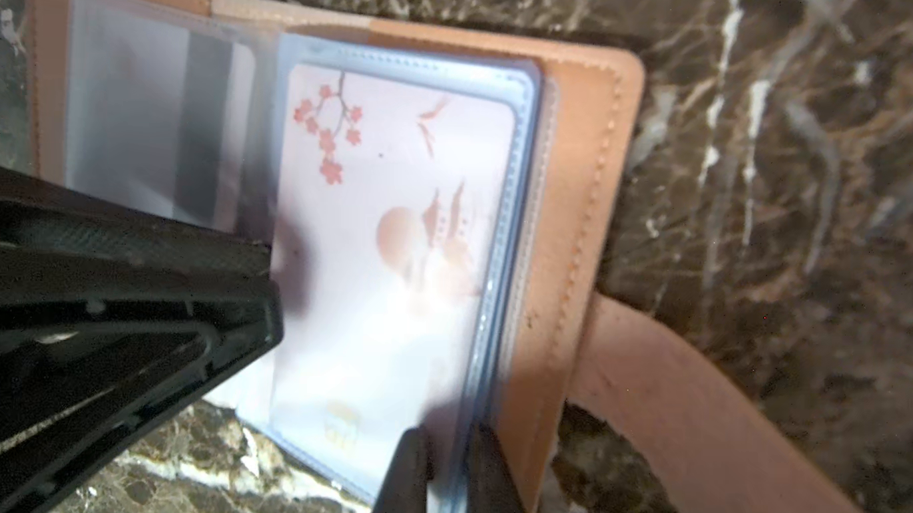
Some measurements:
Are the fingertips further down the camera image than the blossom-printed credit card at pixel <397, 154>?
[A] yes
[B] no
[A] yes
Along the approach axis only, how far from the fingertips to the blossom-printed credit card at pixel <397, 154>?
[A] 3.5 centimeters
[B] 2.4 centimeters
[B] 2.4 centimeters
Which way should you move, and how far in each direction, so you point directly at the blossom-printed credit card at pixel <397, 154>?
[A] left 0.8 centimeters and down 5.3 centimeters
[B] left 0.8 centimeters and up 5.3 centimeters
[B] left 0.8 centimeters and up 5.3 centimeters
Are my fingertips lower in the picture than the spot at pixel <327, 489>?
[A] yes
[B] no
[B] no
